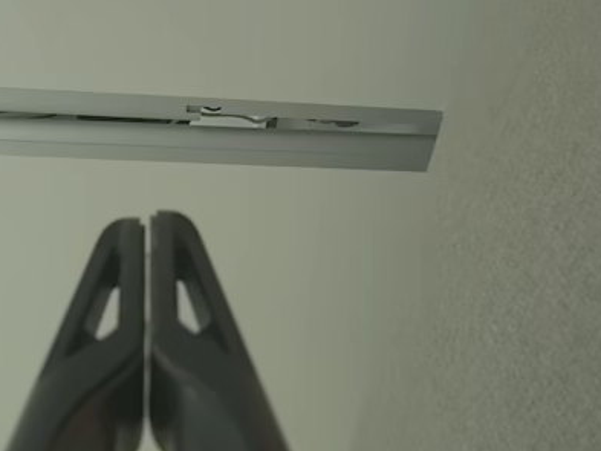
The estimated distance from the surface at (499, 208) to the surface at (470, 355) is 3 in.
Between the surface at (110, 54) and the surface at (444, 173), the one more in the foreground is the surface at (444, 173).
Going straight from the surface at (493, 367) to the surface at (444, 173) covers 4 in.
